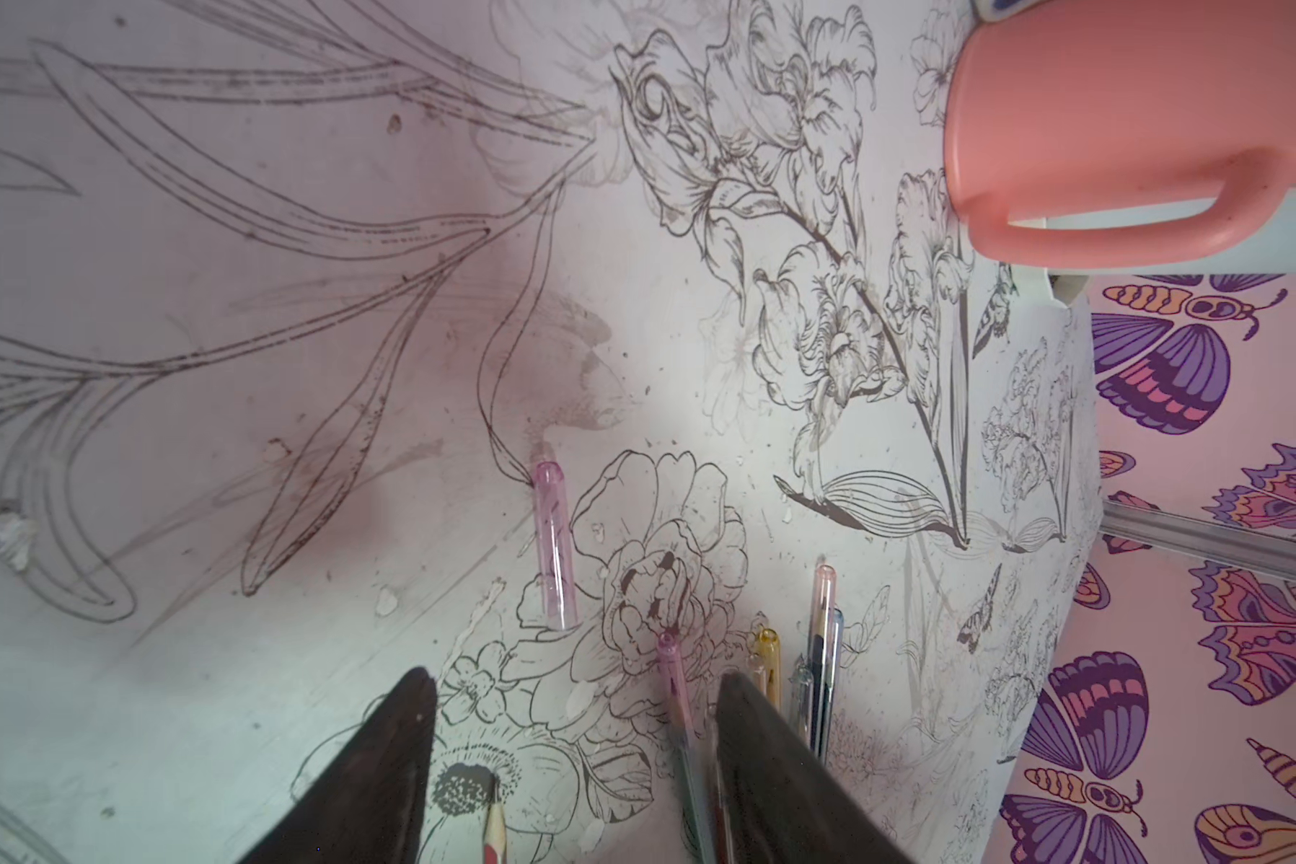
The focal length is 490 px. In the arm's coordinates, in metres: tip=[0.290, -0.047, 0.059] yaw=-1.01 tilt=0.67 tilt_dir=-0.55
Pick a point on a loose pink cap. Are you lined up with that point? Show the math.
Loose pink cap: pixel (554, 537)
Where the gripper would land if lowered straight down: (475, 586)
Error right in the picture ≈ 0.026 m
Error up in the picture ≈ 0.007 m
Picture right, in the arm's axes = (cos(yaw), sin(yaw)) = (cos(-1.01), sin(-1.01)) = (0.532, -0.847)
Picture up, in the arm's axes = (-sin(yaw), cos(yaw)) = (0.847, 0.532)
Move = error right × picture right + error up × picture up = 0.026 × (0.532, -0.847) + 0.007 × (0.847, 0.532) = (0.020, -0.018) m
Goal = tip + move = (0.290, -0.047) + (0.020, -0.018) = (0.310, -0.065) m
Distance to move = √(0.020² + (-0.018)²) = 0.027 m
Lined up (within 0.02 m)? 0.027 ≥ 0.02, so no
